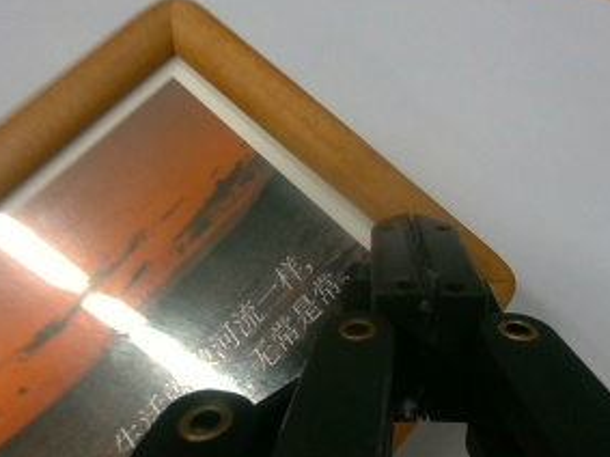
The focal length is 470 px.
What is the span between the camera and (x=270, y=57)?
0.232 metres

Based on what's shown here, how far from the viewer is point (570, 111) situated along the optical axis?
18.6 cm

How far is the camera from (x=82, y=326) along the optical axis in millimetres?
94

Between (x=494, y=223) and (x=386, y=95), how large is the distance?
0.078 metres

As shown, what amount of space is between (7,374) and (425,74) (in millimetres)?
188

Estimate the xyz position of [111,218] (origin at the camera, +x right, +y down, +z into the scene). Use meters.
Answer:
(-0.038, -0.002, 0.098)

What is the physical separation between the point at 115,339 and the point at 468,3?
9.12 inches

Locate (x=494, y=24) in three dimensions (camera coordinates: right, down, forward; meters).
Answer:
(0.094, -0.101, 0.223)

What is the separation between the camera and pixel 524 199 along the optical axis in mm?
166

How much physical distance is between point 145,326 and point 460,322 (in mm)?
59

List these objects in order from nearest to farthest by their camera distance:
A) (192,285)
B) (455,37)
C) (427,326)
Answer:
1. (427,326)
2. (192,285)
3. (455,37)

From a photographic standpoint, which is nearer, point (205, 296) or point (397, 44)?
point (205, 296)

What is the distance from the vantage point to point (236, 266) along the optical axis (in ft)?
0.312

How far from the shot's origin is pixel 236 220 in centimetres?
9.8

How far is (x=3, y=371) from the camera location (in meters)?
0.093

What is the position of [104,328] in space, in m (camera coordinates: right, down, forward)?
(-0.038, 0.019, 0.094)

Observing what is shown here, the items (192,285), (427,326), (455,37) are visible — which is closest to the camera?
(427,326)

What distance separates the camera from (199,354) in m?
0.091

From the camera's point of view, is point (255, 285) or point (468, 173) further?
point (468, 173)

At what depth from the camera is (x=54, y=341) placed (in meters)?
0.094

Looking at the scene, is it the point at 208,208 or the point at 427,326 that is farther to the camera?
the point at 208,208

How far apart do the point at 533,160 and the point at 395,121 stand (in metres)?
0.058

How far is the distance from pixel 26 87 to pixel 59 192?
17.7cm
